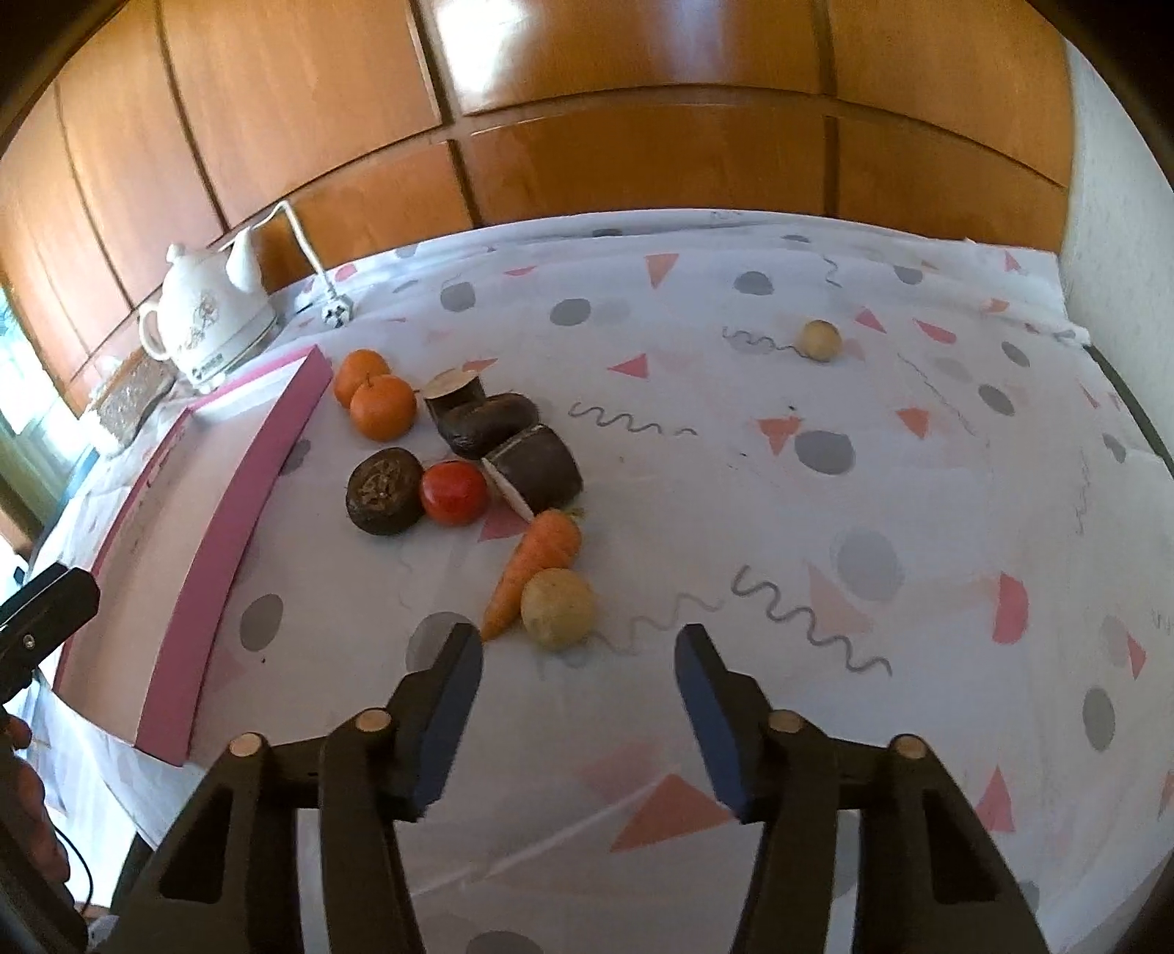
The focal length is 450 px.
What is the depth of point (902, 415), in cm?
19.6
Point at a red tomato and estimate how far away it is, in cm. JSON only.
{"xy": [454, 494], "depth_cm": 18.5}
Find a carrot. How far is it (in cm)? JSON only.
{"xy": [552, 541], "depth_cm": 16.1}
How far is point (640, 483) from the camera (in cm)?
19.6
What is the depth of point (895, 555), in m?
0.15
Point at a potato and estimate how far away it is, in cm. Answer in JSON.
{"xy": [556, 601], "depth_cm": 14.1}
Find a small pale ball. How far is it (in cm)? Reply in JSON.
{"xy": [817, 343], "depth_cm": 22.7}
